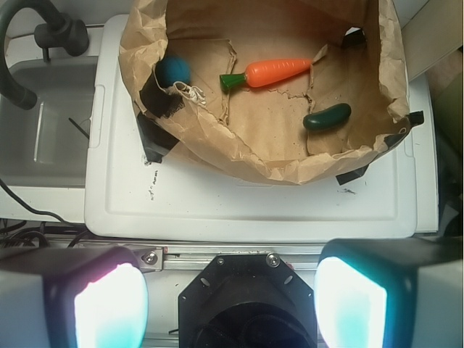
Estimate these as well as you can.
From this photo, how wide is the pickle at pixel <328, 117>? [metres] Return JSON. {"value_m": 0.023}
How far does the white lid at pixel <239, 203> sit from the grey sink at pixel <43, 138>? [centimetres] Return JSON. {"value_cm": 31.1}
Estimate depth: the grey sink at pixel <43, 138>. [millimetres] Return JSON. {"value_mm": 347}
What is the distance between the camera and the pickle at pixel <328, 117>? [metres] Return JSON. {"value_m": 0.258}
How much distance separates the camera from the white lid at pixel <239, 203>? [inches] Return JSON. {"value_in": 10.9}
